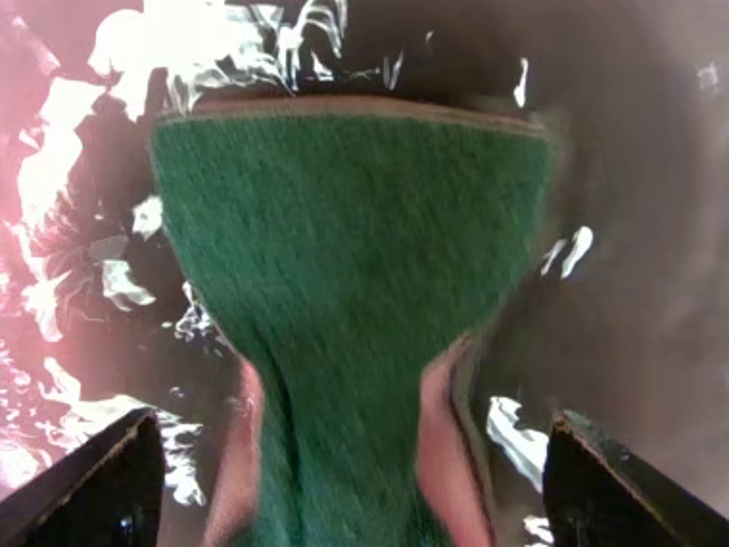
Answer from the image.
Question: Within 1.5 cm, is the end effector aimed at the spot at [348, 258]? Reply YES or NO.
Answer: NO

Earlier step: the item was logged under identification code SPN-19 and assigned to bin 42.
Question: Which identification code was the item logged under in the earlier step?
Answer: SPN-19

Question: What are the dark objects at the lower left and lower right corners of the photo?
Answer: The gripper's fingers

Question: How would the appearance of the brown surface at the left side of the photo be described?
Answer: It is glossy, with bright, irregular white reflections.

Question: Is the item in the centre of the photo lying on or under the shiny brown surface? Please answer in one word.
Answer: On

